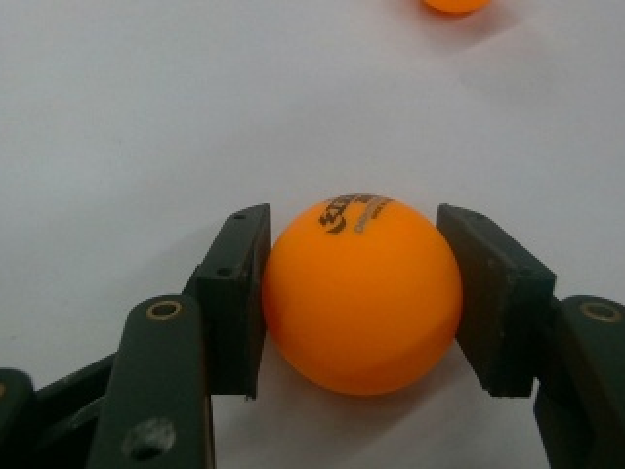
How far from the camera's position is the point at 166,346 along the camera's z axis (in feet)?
0.21

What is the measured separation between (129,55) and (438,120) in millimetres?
109

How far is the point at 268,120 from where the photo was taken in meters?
0.13

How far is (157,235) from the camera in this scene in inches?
4.55

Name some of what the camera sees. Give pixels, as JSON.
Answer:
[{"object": "orange ball", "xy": [364, 294]}]

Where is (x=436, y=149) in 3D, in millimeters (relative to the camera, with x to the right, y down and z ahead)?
(38, -26, 130)

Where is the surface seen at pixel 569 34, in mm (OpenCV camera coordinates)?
(94, -74, 155)

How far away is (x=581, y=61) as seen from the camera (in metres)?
0.15

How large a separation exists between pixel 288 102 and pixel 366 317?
0.09 m

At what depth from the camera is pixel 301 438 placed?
9.3 cm

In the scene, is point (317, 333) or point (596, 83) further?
point (596, 83)

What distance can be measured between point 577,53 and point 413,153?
0.08m

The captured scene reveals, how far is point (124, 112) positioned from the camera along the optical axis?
0.445ft

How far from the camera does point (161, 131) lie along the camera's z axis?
132 mm

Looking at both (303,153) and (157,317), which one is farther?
(303,153)

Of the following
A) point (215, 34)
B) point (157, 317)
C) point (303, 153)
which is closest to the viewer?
point (157, 317)

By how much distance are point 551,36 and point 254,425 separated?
0.540ft

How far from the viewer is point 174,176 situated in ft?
0.41
